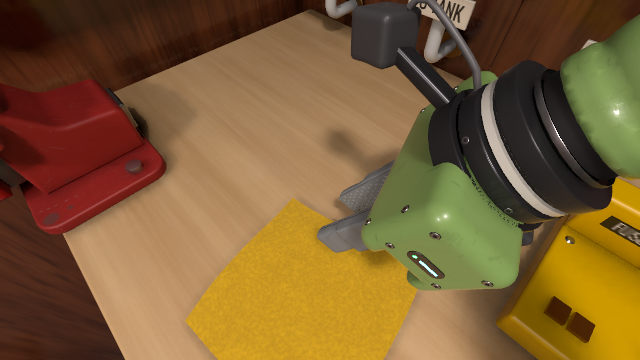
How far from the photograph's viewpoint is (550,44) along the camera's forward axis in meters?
0.36

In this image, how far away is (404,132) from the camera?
389mm

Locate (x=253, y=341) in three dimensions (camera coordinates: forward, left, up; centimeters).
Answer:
(23.6, 5.2, -12.7)

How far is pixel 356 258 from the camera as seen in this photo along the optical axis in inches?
10.97

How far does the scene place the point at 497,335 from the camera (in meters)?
0.24

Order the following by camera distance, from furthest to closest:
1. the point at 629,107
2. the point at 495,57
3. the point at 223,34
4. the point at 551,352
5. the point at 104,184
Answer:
the point at 223,34, the point at 495,57, the point at 104,184, the point at 551,352, the point at 629,107

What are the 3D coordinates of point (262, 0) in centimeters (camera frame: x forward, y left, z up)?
(57.2, 11.0, 34.3)

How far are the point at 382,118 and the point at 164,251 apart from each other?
0.30 m

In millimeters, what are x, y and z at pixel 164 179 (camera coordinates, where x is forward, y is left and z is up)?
(341, 177, 1)

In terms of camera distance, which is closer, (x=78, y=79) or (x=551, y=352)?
(x=551, y=352)

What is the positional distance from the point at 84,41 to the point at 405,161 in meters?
0.49

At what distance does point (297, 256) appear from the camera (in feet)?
0.92

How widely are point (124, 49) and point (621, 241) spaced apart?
25.02 inches

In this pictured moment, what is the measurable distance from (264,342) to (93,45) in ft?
1.53

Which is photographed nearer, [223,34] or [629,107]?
[629,107]

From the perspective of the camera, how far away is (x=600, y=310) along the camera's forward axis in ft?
0.75

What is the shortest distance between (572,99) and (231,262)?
0.26 m

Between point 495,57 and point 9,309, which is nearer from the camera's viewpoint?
point 495,57

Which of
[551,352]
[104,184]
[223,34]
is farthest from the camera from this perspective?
[223,34]

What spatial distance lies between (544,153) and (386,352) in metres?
0.20

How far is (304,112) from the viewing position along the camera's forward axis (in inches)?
16.25

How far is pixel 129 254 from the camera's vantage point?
0.938ft

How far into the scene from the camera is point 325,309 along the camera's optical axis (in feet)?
0.83
